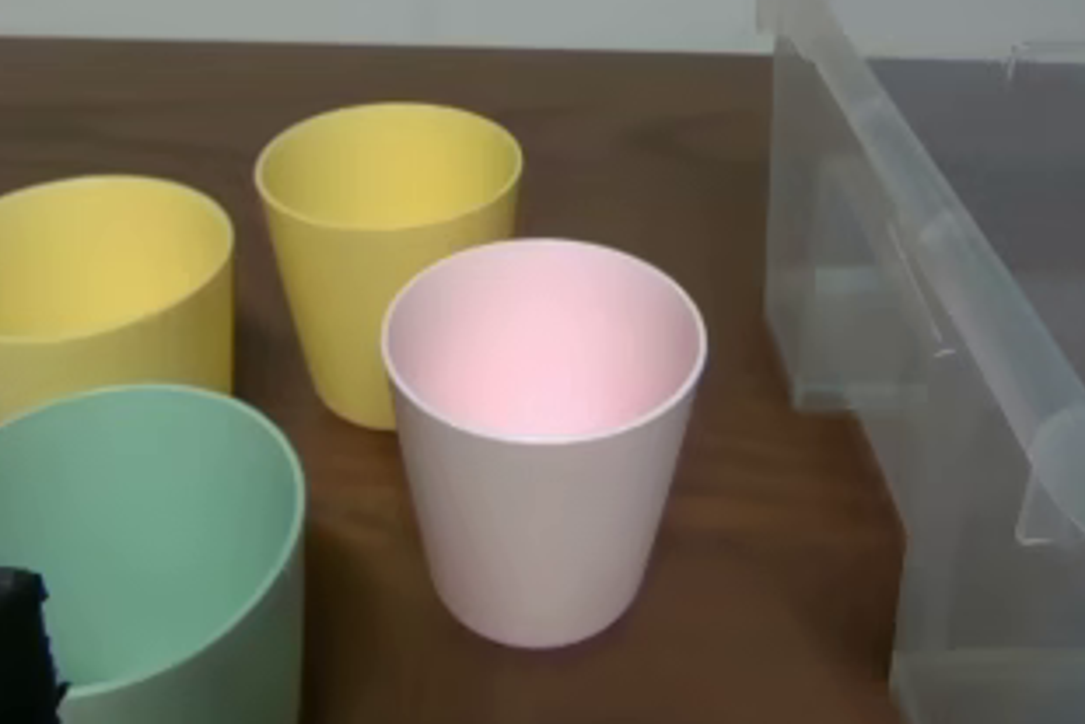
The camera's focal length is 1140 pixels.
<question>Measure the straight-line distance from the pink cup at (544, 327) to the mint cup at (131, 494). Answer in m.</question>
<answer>It comes to 0.109 meters.</answer>
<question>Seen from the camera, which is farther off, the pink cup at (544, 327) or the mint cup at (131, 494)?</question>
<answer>The pink cup, it's more distant.</answer>
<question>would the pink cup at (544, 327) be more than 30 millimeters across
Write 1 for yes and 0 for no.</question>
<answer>1</answer>
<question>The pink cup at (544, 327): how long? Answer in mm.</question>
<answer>That's around 99 millimeters.</answer>
